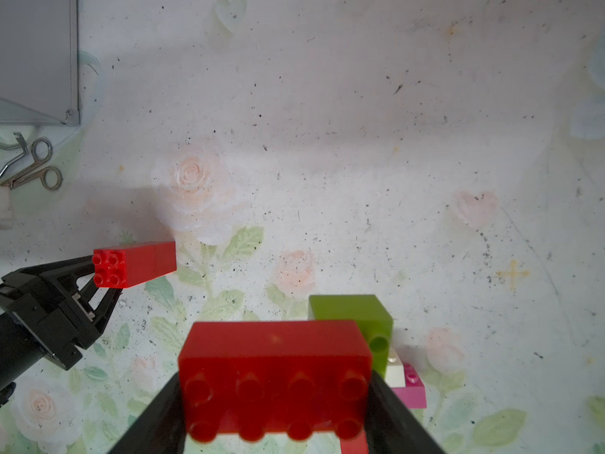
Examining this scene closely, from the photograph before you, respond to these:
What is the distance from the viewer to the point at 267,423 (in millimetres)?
82

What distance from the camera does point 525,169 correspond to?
0.811 feet

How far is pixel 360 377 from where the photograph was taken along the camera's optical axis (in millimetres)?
83

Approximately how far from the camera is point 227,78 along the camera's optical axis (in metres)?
0.264

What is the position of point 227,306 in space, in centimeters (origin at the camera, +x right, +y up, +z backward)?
(-8.6, -8.3, -27.5)

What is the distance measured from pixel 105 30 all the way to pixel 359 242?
0.356 m

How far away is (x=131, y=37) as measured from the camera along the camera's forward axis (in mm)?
271

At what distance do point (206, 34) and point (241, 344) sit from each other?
299 mm

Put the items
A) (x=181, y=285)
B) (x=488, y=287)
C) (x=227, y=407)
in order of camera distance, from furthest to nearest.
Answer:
(x=181, y=285), (x=488, y=287), (x=227, y=407)

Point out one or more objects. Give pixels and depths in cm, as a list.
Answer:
- long red brick [273,377]: 8.1 cm
- lime brick [351,314]: 11.0 cm

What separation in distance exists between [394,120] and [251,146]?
14.1cm

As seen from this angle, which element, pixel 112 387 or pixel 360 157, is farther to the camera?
pixel 112 387

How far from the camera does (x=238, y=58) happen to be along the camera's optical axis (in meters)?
0.263

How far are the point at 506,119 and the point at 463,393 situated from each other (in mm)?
240

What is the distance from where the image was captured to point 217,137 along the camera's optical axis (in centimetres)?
26.8

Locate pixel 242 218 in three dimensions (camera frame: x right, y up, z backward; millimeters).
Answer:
(-65, 8, -269)

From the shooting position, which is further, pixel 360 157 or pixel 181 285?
pixel 181 285

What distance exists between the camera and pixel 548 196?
0.247 m
